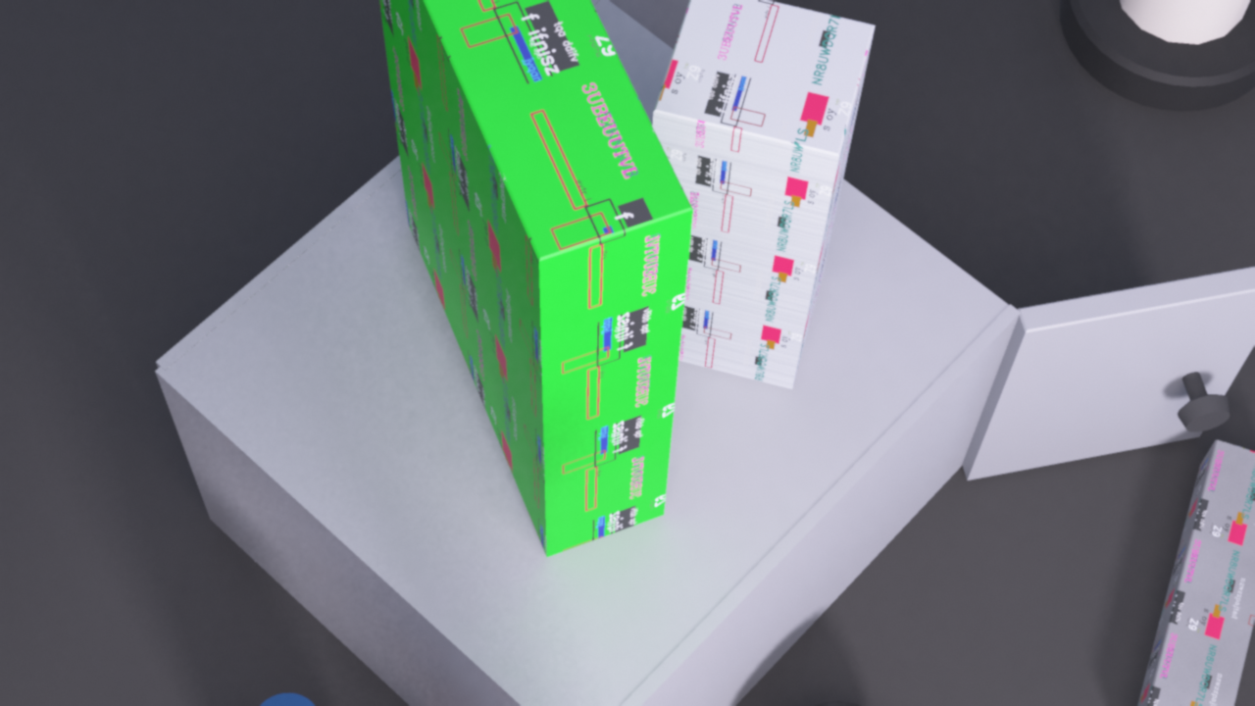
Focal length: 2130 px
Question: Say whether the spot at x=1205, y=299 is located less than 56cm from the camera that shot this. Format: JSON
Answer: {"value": false}

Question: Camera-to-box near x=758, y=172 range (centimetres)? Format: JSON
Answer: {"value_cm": 88.8}

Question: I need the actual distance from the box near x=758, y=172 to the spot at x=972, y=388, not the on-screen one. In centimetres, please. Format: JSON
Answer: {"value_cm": 26.2}

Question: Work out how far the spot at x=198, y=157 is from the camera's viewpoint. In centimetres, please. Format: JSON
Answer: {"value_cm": 131.5}

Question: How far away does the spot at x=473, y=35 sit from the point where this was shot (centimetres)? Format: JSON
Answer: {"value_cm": 80.3}

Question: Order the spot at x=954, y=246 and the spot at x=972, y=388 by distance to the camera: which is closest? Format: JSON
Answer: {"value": "spot at x=972, y=388"}

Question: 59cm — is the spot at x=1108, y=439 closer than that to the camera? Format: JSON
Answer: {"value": false}

